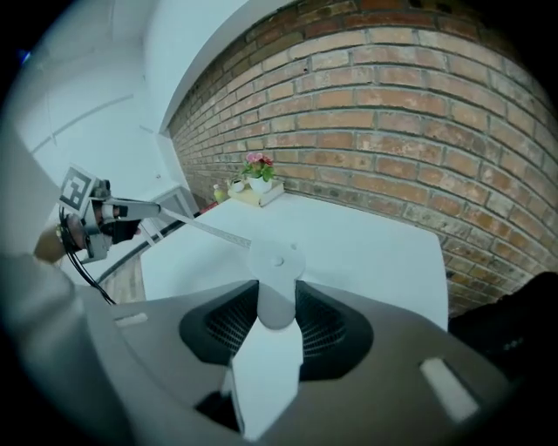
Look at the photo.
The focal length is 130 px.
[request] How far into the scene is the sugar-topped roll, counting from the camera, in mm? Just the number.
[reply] not in the image
